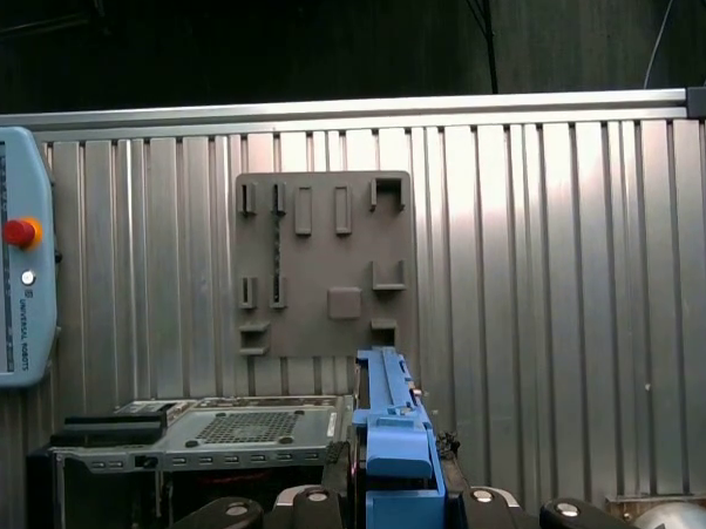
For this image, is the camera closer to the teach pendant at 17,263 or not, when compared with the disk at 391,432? no
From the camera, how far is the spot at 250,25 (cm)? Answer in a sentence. The estimated depth of the spot at 250,25 from the camera is 140.5 cm.
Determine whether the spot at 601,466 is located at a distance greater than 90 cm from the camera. no
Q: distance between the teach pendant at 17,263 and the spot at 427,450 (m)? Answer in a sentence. In the real scene, the teach pendant at 17,263 and the spot at 427,450 are separated by 0.563 m, point to point.
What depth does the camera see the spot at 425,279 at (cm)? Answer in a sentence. In this image, the depth of the spot at 425,279 is roughly 55.4 cm.
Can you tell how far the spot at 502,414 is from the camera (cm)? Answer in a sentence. The spot at 502,414 has a depth from the camera of 54.8 cm.
